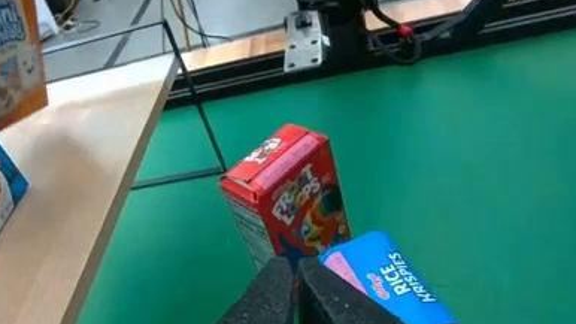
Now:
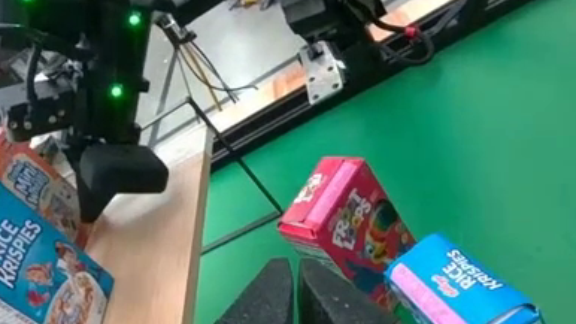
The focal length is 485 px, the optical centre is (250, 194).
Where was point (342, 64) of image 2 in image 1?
[327, 41]
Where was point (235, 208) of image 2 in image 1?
[178, 153]
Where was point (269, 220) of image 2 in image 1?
[210, 173]
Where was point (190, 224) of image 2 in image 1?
[127, 154]
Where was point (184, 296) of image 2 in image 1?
[100, 224]
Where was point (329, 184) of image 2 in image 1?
[285, 151]
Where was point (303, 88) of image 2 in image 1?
[281, 53]
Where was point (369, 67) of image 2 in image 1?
[352, 53]
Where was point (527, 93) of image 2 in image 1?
[495, 124]
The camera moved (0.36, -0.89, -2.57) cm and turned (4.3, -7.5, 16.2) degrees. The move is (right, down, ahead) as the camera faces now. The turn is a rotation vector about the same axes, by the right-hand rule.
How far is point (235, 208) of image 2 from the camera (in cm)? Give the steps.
In image 1: (178, 153)
Lens distortion: small
With the camera's turn undone = (178, 153) rotated by (-4.3, 7.5, -16.2) degrees = (238, 202)
Shift in y = 202 - 208 = -6 px, too small to triangulate
Depth by eye ≈ 63.3 cm
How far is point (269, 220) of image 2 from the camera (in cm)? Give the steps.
In image 1: (210, 173)
Lens distortion: small
With the camera's turn undone = (210, 173) rotated by (-4.3, 7.5, -16.2) degrees = (274, 212)
Shift in y = 212 - 220 = -8 px, too small to triangulate
Depth by eye ≈ 57.4 cm
